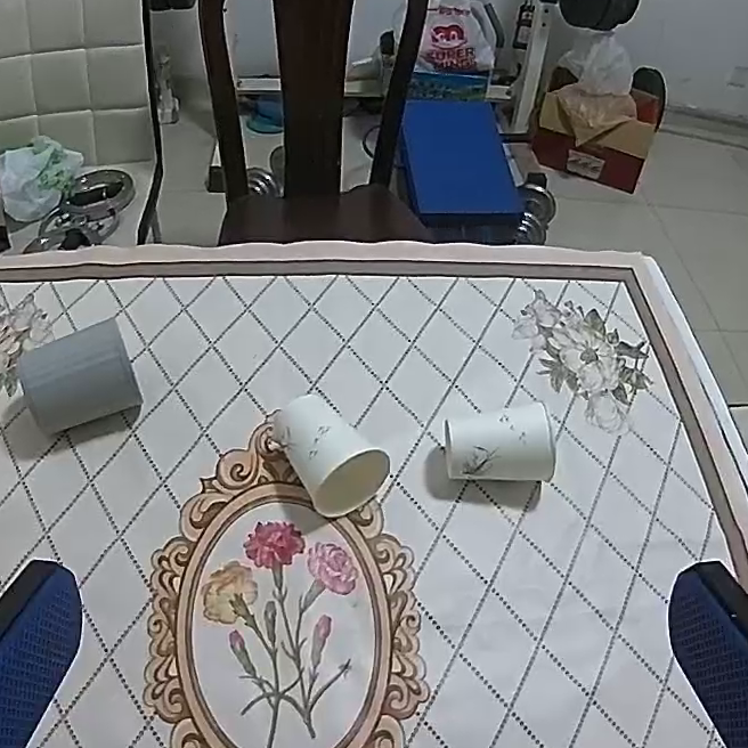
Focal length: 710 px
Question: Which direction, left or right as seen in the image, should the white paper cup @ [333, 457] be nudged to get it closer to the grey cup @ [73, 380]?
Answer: left

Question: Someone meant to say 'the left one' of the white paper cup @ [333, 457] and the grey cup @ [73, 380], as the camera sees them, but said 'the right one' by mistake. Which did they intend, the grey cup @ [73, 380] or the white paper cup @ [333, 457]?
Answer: the grey cup

